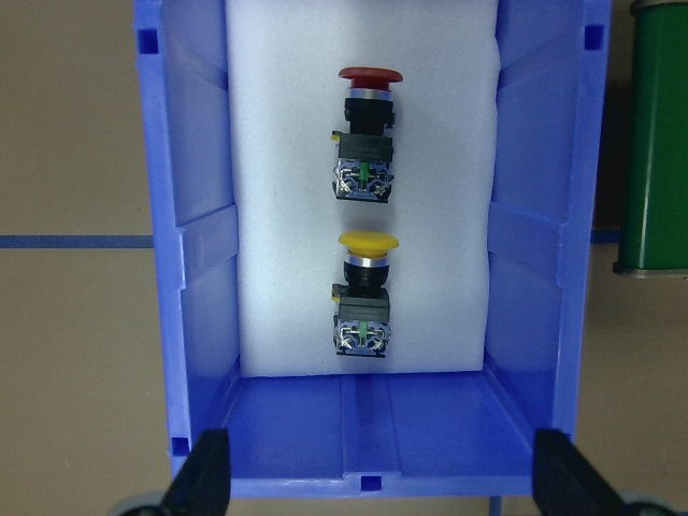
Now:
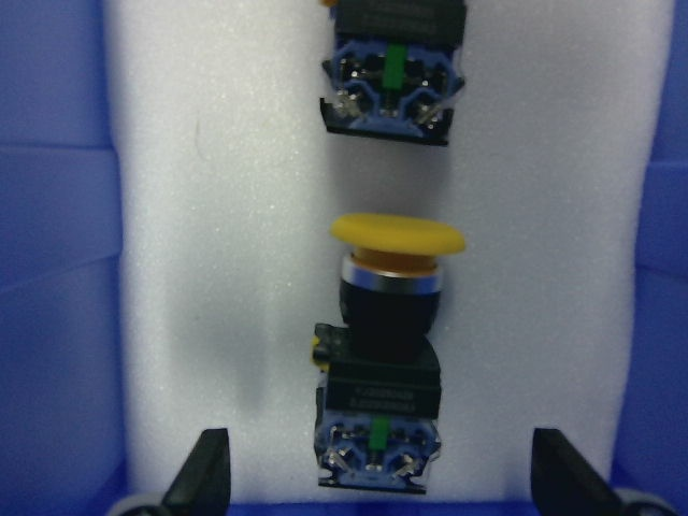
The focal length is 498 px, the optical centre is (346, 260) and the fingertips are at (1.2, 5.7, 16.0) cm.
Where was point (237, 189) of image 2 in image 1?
[293, 221]
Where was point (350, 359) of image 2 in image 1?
[349, 297]
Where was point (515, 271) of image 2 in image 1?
[428, 255]
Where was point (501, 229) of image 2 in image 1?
[420, 235]
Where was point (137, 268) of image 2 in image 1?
[246, 259]
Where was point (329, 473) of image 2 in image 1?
[341, 350]
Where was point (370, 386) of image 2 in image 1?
[358, 308]
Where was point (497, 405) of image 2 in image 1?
[423, 322]
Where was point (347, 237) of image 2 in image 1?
[346, 243]
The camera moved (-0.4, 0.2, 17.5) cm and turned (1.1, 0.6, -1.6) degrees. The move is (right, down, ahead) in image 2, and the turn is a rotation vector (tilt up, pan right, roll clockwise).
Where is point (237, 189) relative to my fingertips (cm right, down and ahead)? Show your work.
Match in image 1: (293, 221)
Lens distortion: small
Corrected for the turn = (293, 221) rotated by (-1.1, -0.6, 1.6) degrees = (289, 229)
Disparity in x = 289 − 237 = 52 px
Pixels from centre = 289 − 346 = -57 px
Depth = (focal length × move right − pixels from centre × move ahead) / disparity = (498 × (-0.4) − (-57) × 17.5) / 52 = (-199.2 − (-997.5)) / 52 = 798.3 / 52 = 15.4 cm
Right of the camera = (x − centre x) × depth / focal length = (237 − 346) × 15.4 / 498 = -3.4 cm
Down from the camera = (y − centre y) × depth / focal length = (189 − 260) × 15.4 / 498 = -2.2 cm
From the fingertips = (right, down, depth) − fingertips = (-3.4, -2.2, 15.4) − (1.2, 5.7, 16.0) = (-4.6, -7.9, -0.6) cm
Would the fingertips close on that exact spot? no
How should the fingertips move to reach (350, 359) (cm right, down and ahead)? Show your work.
Match in image 1: (349, 297)
Lens distortion: small
Corrected for the turn = (349, 297) rotated by (-1.1, -0.6, 1.6) degrees = (343, 307)
Disparity in y = 307 − 359 = -52 px
Pixels from centre = 307 − 260 = 47 px
Depth = (focal length × move down − pixels from centre × move ahead) / disparity = (498 × 0.2 − 47 × 17.5) / (-52) = (99.6 − 822.5) / (-52) = -722.9 / (-52) = 13.9 cm
Right of the camera = (x − centre x) × depth / focal length = (350 − 346) × 13.9 / 498 = 0.1 cm
Down from the camera = (y − centre y) × depth / focal length = (359 − 260) × 13.9 / 498 = 2.8 cm
From the fingertips = (right, down, depth) − fingertips = (0.1, 2.8, 13.9) − (1.2, 5.7, 16.0) = (-1.1, -2.9, -2.1) cm
Would the fingertips close on that exact spot? no
